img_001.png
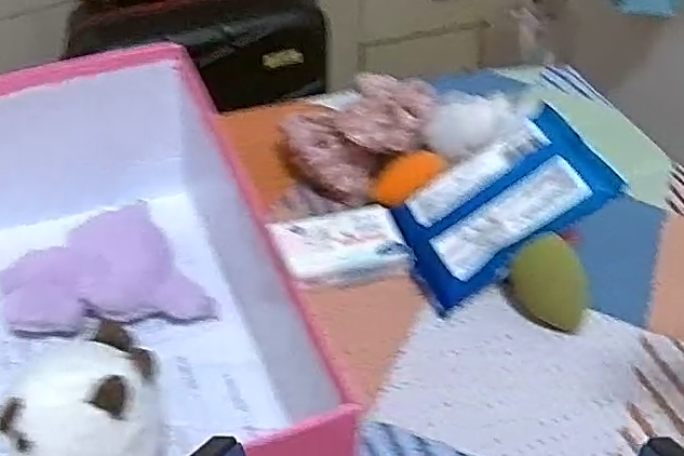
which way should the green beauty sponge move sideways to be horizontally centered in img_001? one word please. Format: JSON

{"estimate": "left"}

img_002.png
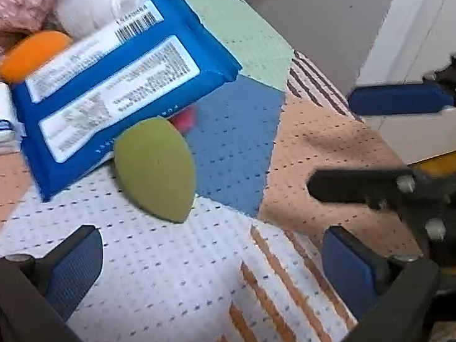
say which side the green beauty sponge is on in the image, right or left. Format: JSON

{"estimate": "left"}

